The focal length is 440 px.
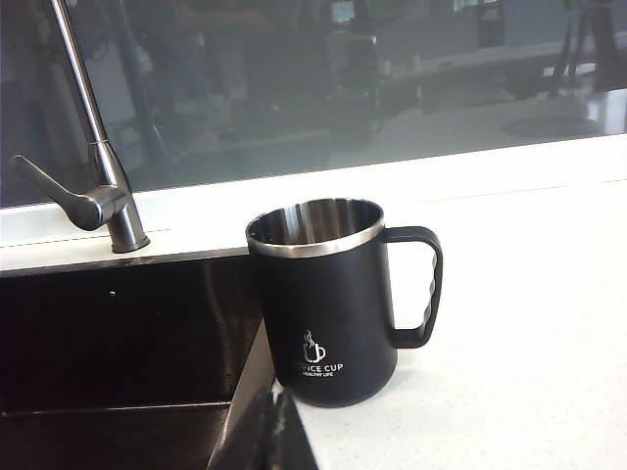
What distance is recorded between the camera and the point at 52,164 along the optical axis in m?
0.642

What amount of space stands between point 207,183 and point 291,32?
0.233 m

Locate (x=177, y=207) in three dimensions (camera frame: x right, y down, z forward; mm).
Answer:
(-201, -38, 636)

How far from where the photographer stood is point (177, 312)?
0.529 meters

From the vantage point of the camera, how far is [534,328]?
31.8cm

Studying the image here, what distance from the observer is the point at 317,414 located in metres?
0.266

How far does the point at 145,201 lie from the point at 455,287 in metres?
0.453

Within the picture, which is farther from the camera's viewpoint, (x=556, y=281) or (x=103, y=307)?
(x=103, y=307)

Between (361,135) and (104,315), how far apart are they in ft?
1.297

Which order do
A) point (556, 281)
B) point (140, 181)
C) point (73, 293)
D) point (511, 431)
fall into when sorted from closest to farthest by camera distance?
point (511, 431), point (556, 281), point (73, 293), point (140, 181)

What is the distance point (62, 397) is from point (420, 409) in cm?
52.9

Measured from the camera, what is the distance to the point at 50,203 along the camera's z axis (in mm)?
655

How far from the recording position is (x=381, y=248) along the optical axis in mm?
253

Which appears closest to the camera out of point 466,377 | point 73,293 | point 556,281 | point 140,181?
point 466,377

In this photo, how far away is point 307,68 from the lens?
56.8cm

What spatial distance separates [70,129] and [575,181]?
2.228ft

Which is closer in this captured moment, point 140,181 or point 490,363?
point 490,363

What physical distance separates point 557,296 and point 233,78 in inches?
17.78

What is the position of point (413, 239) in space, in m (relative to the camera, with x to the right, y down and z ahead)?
(0.054, 0.003, 0.255)

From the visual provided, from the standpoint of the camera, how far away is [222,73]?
579 millimetres

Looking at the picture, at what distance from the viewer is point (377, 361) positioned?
0.875ft

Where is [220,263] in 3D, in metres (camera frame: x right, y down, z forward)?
(-0.112, 0.034, 0.506)

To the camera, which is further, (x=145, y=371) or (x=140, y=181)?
(x=140, y=181)
